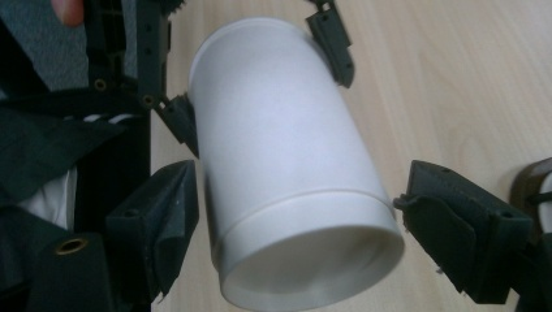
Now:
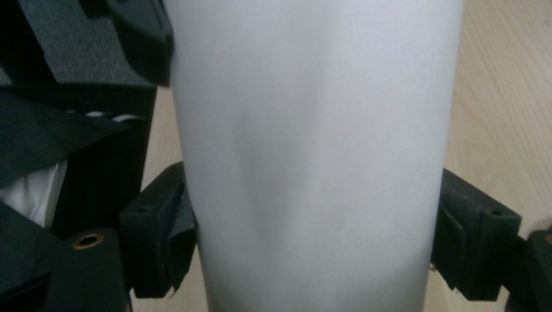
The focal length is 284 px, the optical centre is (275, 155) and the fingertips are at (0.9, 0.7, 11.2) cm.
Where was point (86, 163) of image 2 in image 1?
[94, 165]
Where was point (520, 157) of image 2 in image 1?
[490, 115]
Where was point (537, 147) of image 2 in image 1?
[505, 103]
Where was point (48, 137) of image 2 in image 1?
[55, 146]
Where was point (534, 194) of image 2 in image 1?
[503, 147]
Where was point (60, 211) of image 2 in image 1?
[79, 212]
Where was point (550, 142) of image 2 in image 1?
[517, 97]
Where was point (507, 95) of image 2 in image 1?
[477, 57]
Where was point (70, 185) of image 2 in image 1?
[83, 187]
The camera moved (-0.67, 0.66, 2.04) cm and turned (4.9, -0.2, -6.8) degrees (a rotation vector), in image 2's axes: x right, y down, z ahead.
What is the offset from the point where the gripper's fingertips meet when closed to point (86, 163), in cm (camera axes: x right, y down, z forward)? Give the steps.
Match in image 1: (94, 165)
Lens distortion: small
Corrected for the turn = (94, 165) rotated by (-4.9, 0.2, 6.8) degrees = (93, 168)
Parallax in x = 93 - 86 = 7 px, too small to triangulate
Depth: about 26.9 cm
Right of the camera: about -18.1 cm
Down from the camera: about 0.7 cm
From the fingertips = (right, down, depth) - fingertips = (-18.1, 0.7, 26.9) - (0.9, 0.7, 11.2) = (-19.0, 0.0, 15.7) cm
Between the fingers? no
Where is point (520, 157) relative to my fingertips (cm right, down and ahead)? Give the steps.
Match in image 1: (490, 115)
Lens distortion: small
Corrected for the turn = (490, 115) rotated by (-4.9, 0.2, 6.8) degrees = (492, 165)
Parallax in x = 492 - 520 = -28 px
Pixels from centre = 492 - 275 = 217 px
Depth = (focal length * move right - pixels from centre * move ahead) / parallax = (284 * (-0.67) - 217 * 2.04) / (-28) = (-190.28 - 442.68) / (-28) = -632.96 / (-28) = 22.6 cm
Right of the camera: about 19.7 cm
Down from the camera: about 0.2 cm
From the fingertips = (right, down, depth) - fingertips = (19.7, 0.2, 22.6) - (0.9, 0.7, 11.2) = (18.8, -0.5, 11.4) cm
Between the fingers? no
